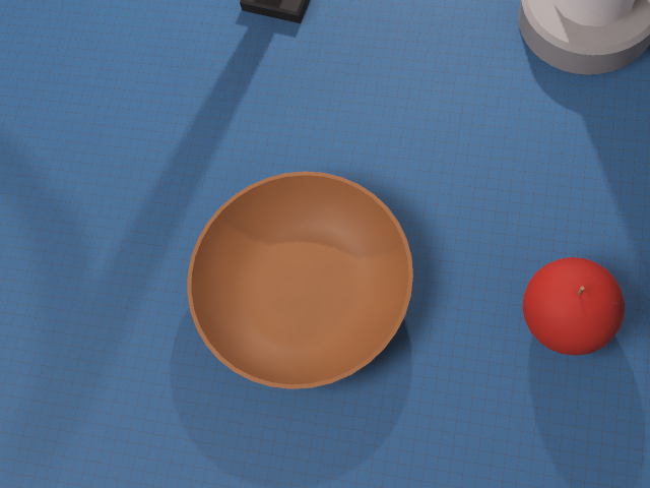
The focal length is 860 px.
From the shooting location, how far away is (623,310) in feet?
1.82

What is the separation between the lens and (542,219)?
0.63 m

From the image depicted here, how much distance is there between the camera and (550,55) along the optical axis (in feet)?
2.15

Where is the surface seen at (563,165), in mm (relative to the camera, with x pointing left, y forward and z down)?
(-178, 639, -59)

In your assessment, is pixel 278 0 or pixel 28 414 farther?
pixel 278 0

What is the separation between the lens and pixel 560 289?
0.55 m

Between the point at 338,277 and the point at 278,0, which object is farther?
the point at 278,0

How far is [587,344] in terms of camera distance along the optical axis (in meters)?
0.55

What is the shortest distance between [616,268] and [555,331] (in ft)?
0.30

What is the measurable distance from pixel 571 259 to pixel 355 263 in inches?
6.05

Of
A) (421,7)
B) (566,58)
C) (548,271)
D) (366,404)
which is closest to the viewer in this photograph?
(548,271)

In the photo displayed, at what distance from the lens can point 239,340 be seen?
1.998 feet

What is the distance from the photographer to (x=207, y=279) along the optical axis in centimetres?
62.1

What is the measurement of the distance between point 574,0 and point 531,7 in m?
0.04

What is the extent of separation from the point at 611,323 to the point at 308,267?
0.22 meters

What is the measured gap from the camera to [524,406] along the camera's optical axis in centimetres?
58.2

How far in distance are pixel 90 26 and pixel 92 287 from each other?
237 mm

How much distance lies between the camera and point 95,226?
2.200ft

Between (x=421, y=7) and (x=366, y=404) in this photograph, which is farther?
(x=421, y=7)

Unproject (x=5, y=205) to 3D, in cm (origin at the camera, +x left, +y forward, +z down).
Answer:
(25.6, 68.7, -3.1)

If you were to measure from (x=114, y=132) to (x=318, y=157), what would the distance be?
17.1 cm

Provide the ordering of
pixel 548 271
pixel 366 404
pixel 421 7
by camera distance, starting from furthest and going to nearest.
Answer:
pixel 421 7 > pixel 366 404 > pixel 548 271

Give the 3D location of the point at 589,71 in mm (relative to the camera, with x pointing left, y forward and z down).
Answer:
(-202, 655, -131)
